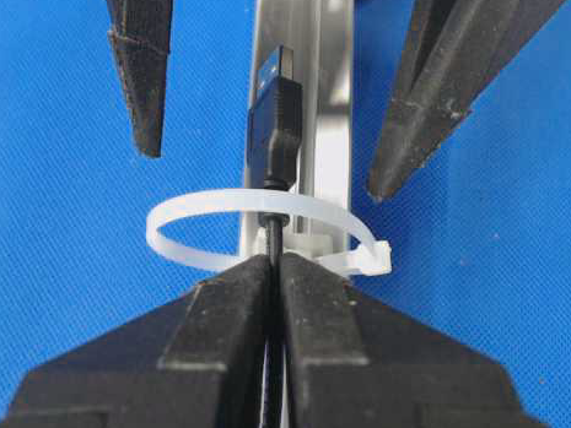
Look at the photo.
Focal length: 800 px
> Quick check: how far is the surface at (378, 359) from the surface at (542, 245)?
[a] 0.156m
[b] 0.104m
a
> Guess how far the surface at (262, 272) is from the lens.
[a] 0.076m
[b] 0.144m
b
> closest to cam between the surface at (300, 328) and the surface at (542, 245)?
[a] the surface at (542, 245)
[b] the surface at (300, 328)
b
